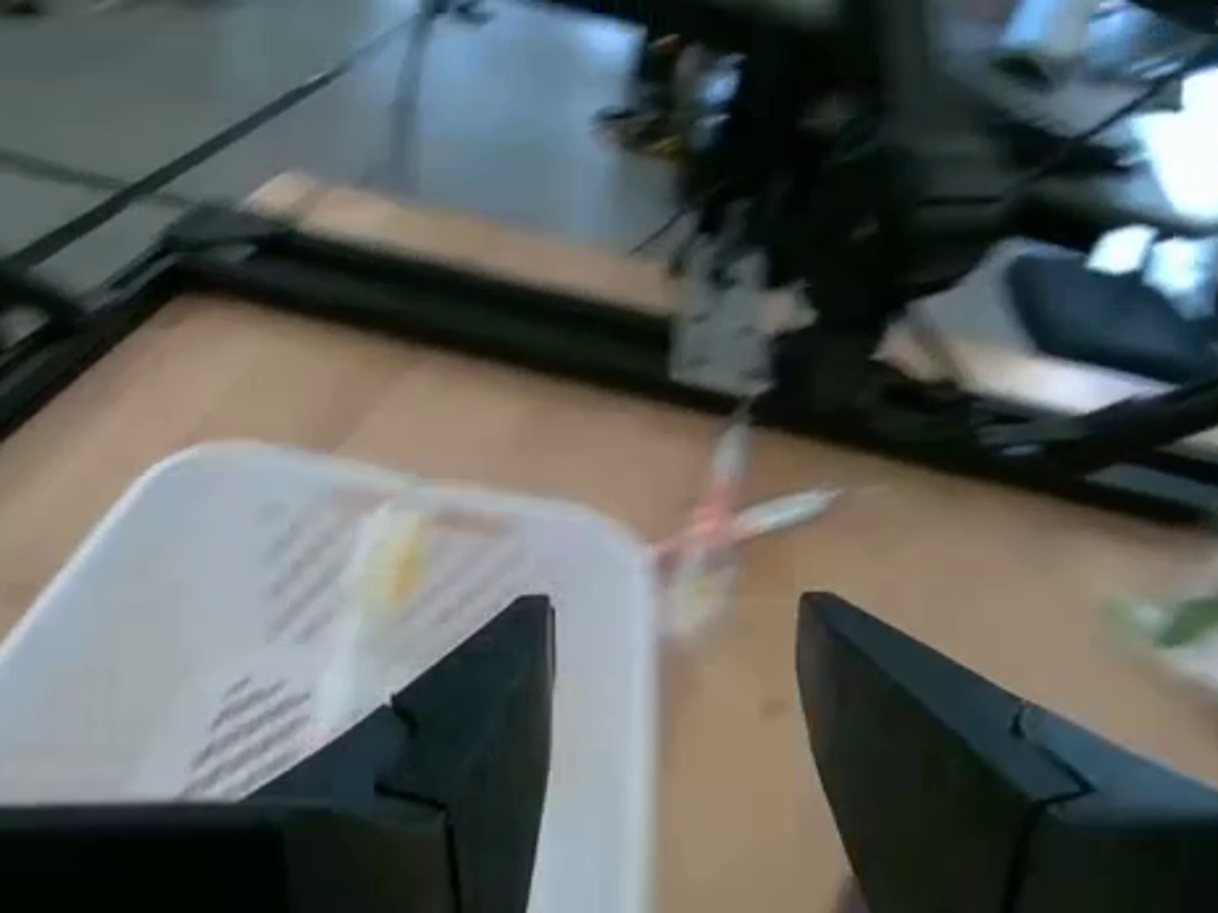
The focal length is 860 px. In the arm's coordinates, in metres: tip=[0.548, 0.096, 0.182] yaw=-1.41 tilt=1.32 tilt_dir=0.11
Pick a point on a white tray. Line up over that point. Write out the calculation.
White tray: pixel (138, 611)
Spot straight below the gripper: below the picture
Error right in the picture ≈ -0.121 m
Error up in the picture ≈ 0.096 m
Picture right, in the arm's axes = (cos(yaw), sin(yaw)) = (cos(-1.41), sin(-1.41)) = (0.160, -0.987)
Picture up, in the arm's axes = (-sin(yaw), cos(yaw)) = (0.987, 0.160)
Move = error right × picture right + error up × picture up = -0.121 × (0.160, -0.987) + 0.096 × (0.987, 0.160) = (0.075, 0.135) m
Target = tip + move = (0.548, 0.096) + (0.075, 0.135) = (0.623, 0.231) m
Length of the move = √(0.075² + 0.135²) = 0.154 m
Lined up to begin with (within 0.02 m)? 0.154 ≥ 0.02, so no
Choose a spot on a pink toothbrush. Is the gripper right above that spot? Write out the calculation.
Pink toothbrush: pixel (745, 514)
Spot straight below the gripper: below the picture
Error right in the picture ≈ 0.090 m
Error up in the picture ≈ 0.241 m
Picture right, in the arm's axes = (cos(yaw), sin(yaw)) = (cos(-1.41), sin(-1.41)) = (0.160, -0.987)
Picture up, in the arm's axes = (-sin(yaw), cos(yaw)) = (0.987, 0.160)
Move = error right × picture right + error up × picture up = 0.090 × (0.160, -0.987) + 0.241 × (0.987, 0.160) = (0.252, -0.050) m
Target = tip + move = (0.548, 0.096) + (0.252, -0.050) = (0.800, 0.046) m
Length of the move = √(0.252² + (-0.050)²) = 0.257 m
Lined up (within 0.02 m)? 0.257 ≥ 0.02, so no
